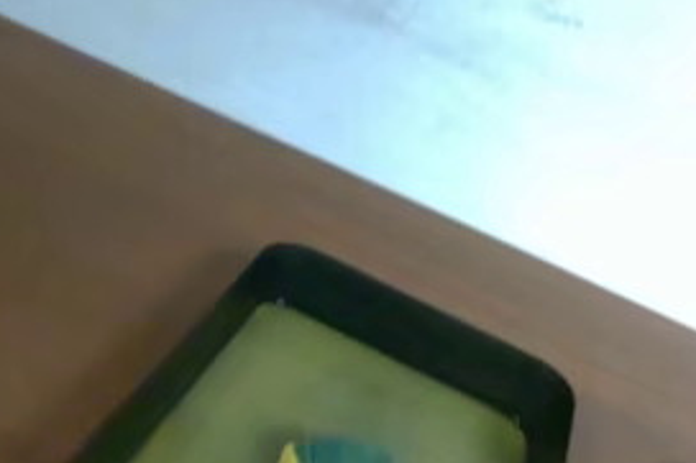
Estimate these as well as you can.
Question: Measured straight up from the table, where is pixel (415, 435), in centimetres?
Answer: 0.0 centimeters

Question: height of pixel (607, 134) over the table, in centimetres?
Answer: 10.7 centimeters

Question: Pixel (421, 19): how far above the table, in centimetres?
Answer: 13.0 centimeters

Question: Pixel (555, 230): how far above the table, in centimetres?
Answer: 2.5 centimeters

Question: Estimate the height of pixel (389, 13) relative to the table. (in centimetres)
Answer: 12.5 centimeters

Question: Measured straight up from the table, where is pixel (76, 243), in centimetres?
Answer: 0.0 centimeters

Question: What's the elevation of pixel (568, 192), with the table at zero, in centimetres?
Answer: 5.6 centimeters

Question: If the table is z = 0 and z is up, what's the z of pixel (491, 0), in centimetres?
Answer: 16.0 centimeters

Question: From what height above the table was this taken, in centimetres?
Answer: 28.8 centimeters

